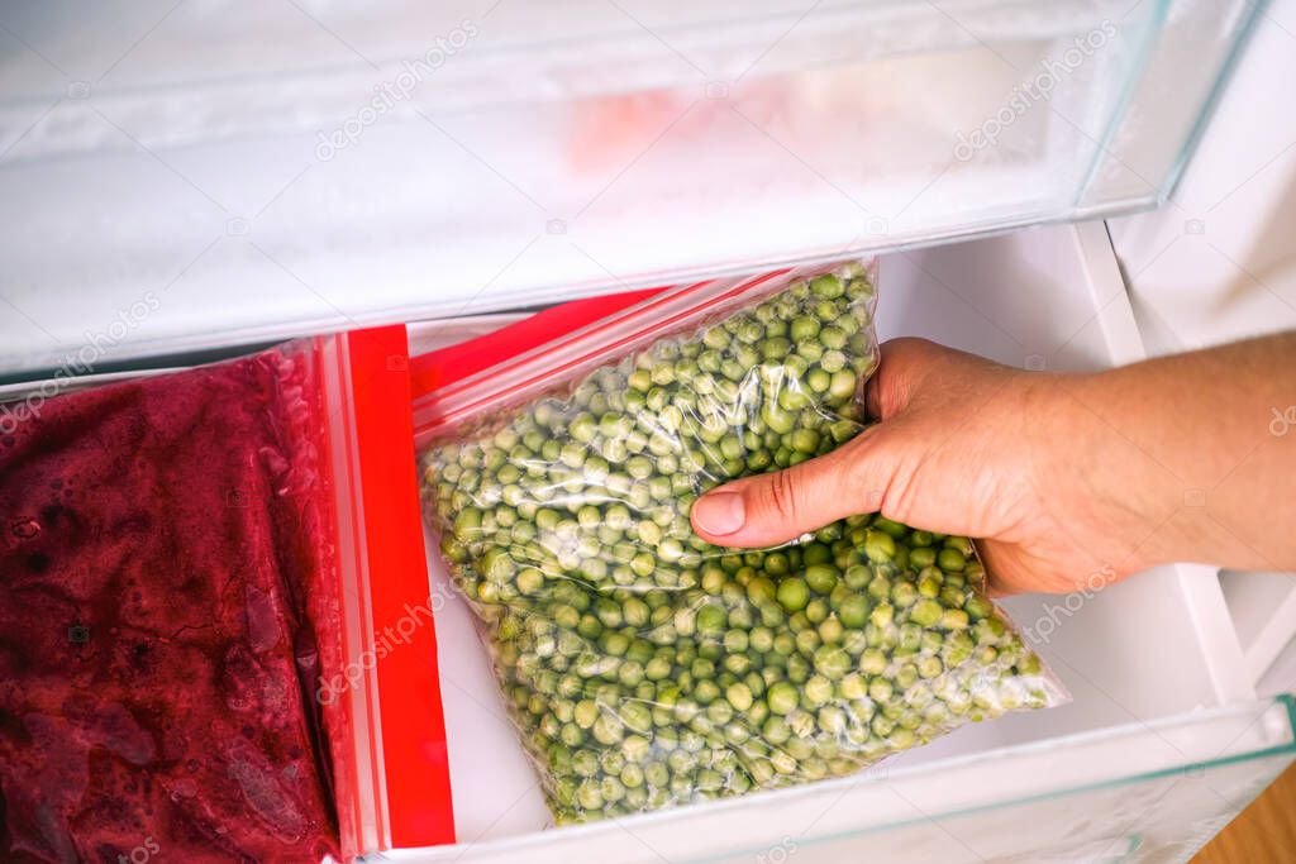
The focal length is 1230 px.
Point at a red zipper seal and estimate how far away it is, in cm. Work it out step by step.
Position in the image: (400, 593)
Endpoints: (373, 329), (420, 843)
Size in the image = sqrt((420 - 373)**2 + (843 - 329)**2) = 516 px
Physical size ~ 16.1 cm
Depth = focal length * physical size / size in the image = 1230 * 16.1 / 516 = 38.4 cm
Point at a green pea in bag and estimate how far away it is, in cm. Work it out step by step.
Position in the image: (680, 604)
Endpoints: (487, 371), (918, 744)
Size in the image = sqrt((918 - 487)**2 + (744 - 371)**2) = 570 px
Physical size ~ 17.9 cm
Depth = focal length * physical size / size in the image = 1230 * 17.9 / 570 = 38.6 cm
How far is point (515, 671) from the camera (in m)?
0.40
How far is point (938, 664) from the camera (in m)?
0.37
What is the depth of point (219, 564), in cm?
35.6
